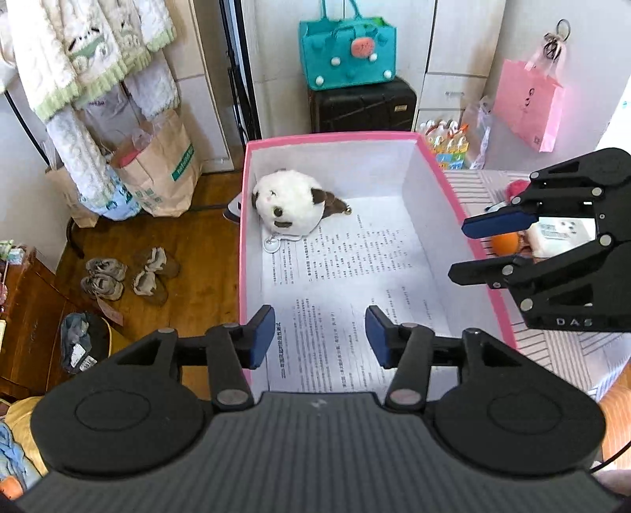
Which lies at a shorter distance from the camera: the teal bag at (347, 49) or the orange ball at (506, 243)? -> The orange ball
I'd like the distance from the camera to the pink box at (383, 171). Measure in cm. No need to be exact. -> 36 centimetres
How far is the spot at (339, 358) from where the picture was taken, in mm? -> 280 millimetres
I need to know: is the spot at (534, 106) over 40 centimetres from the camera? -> Yes
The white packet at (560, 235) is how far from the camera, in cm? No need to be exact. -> 29 centimetres
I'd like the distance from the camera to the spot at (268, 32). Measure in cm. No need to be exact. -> 78 centimetres
